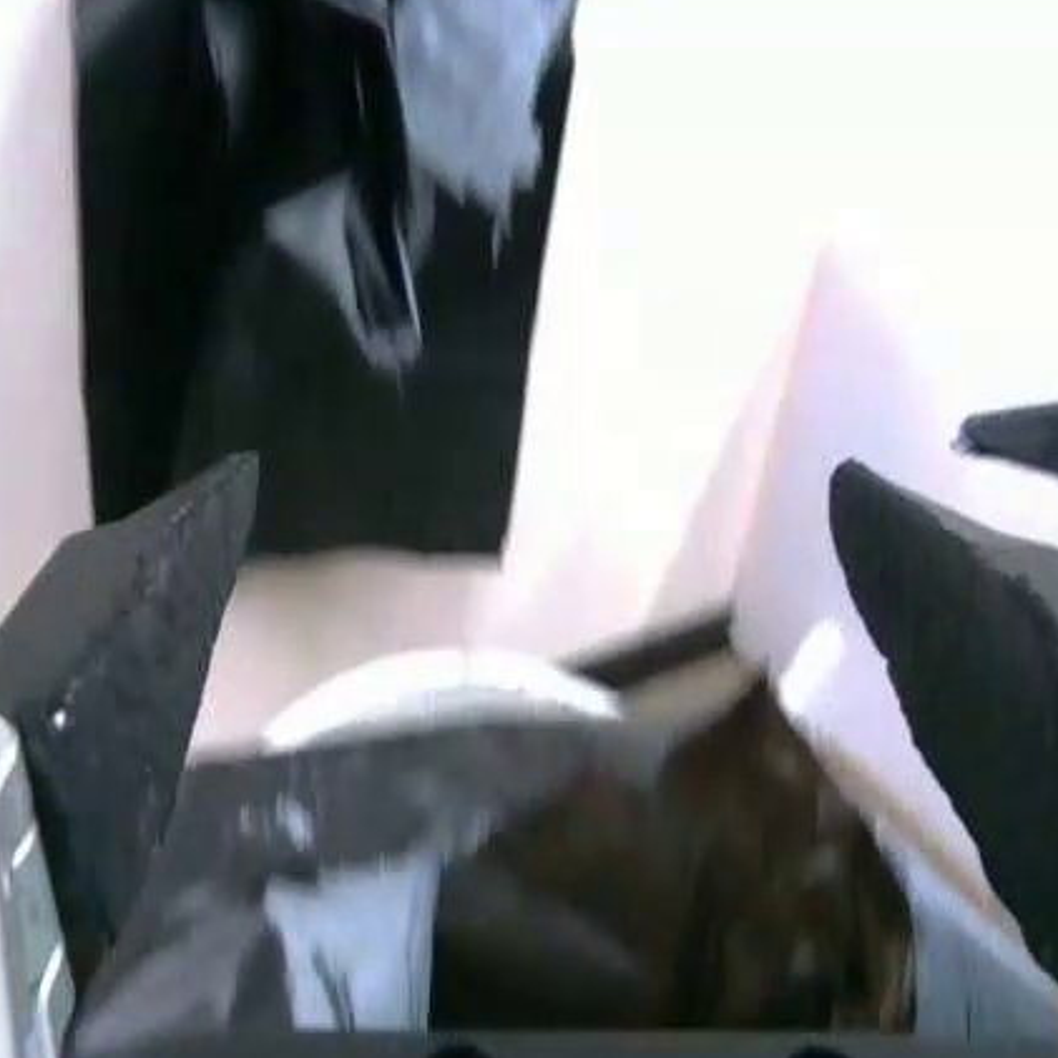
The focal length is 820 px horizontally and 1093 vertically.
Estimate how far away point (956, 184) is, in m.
0.953
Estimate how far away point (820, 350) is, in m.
0.865
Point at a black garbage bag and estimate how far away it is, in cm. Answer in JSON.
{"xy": [322, 74], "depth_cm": 36.9}
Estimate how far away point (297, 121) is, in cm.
37.5
